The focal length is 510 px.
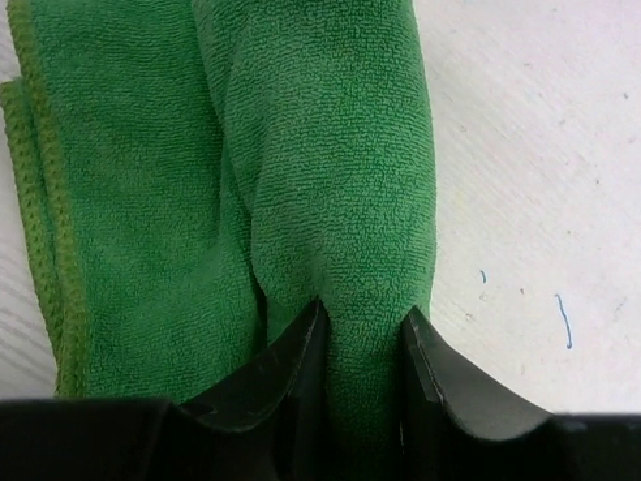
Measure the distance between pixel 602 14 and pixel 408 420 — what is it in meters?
0.225

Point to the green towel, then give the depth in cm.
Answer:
[321, 104], 13.6 cm

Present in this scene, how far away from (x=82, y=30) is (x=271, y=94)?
0.068 metres

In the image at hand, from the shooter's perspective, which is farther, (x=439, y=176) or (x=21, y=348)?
(x=439, y=176)

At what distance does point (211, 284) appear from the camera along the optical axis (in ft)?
0.521

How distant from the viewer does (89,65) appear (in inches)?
6.43

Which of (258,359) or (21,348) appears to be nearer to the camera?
(258,359)

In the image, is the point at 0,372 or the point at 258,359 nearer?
the point at 258,359

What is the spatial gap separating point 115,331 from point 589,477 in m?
0.146

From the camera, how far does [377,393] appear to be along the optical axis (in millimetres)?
126

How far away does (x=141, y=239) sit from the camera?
163mm

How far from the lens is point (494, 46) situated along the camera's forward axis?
0.218 metres

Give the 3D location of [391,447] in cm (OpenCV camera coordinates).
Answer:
(1.8, 5.2, 12.6)

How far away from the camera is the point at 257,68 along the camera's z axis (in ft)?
0.464

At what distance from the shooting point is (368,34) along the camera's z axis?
13.8cm

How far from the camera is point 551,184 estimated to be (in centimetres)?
21.7

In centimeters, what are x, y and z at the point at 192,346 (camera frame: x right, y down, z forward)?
(-3.8, 3.1, 15.4)

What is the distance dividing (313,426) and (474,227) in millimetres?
129
